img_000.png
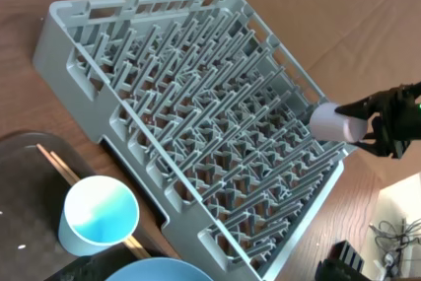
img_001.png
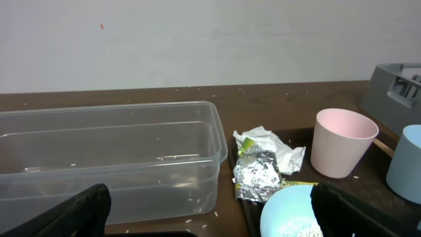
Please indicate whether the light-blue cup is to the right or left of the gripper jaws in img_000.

left

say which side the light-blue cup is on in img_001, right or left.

right

